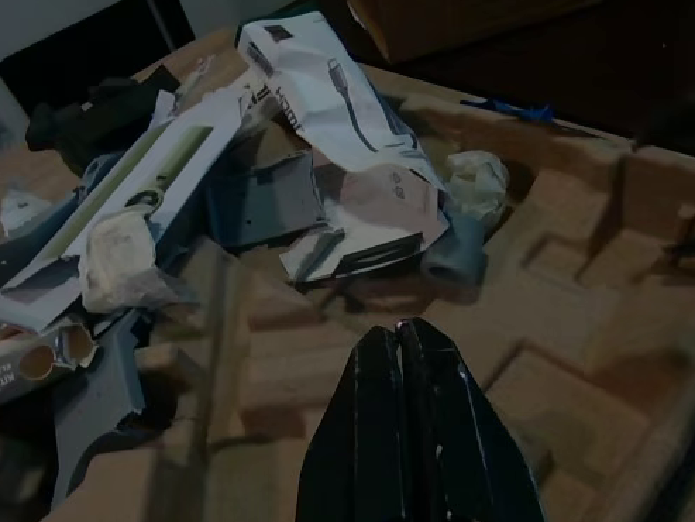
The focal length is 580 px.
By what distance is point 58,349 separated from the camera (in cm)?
25.7

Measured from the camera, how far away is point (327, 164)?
333 mm

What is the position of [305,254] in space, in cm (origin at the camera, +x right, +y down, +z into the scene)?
(-2.3, -0.4, 31.9)

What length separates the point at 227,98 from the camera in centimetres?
36.5

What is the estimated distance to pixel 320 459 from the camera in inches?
2.93

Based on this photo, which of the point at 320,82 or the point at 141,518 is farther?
the point at 320,82

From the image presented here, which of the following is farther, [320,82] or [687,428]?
[320,82]

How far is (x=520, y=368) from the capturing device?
0.259m

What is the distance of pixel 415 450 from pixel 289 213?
0.907 feet

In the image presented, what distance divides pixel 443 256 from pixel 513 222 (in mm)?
57

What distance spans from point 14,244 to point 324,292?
183 mm

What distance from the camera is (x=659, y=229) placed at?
285mm

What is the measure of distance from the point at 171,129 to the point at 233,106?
0.135 ft

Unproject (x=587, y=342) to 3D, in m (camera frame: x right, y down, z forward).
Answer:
(0.109, 0.037, 0.260)

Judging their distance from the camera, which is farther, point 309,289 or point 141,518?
point 309,289

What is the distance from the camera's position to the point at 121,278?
0.282 m

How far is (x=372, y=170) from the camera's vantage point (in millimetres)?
296
